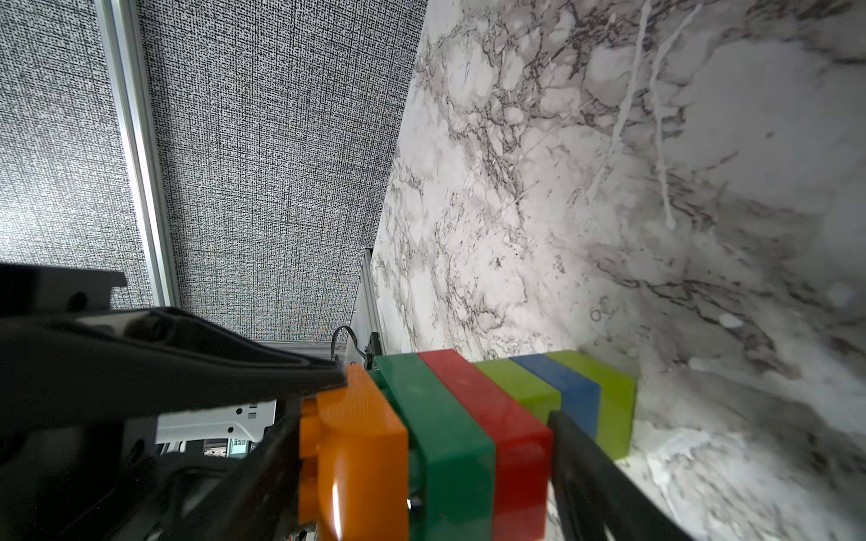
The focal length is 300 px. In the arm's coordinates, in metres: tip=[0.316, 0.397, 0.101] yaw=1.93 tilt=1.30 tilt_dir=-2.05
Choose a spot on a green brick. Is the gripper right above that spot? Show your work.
Green brick: pixel (515, 380)
Spot straight below the gripper: (620, 422)
Offset right in the image ≈ 0.001 m
Offset up in the image ≈ 0.016 m
Image right, in the arm's axes = (cos(yaw), sin(yaw)) = (cos(1.93), sin(1.93)) = (-0.352, 0.936)
Image up, in the arm's axes = (-sin(yaw), cos(yaw)) = (-0.936, -0.352)
Move = offset right × image right + offset up × image up = 0.001 × (-0.352, 0.936) + 0.016 × (-0.936, -0.352) = (-0.015, -0.005) m
New position = tip + move = (0.316, 0.397) + (-0.015, -0.005) = (0.301, 0.392) m
Distance to move = √((-0.015)² + (-0.005)²) = 0.016 m
Lined up (within 0.02 m)? 0.016 < 0.02, so yes
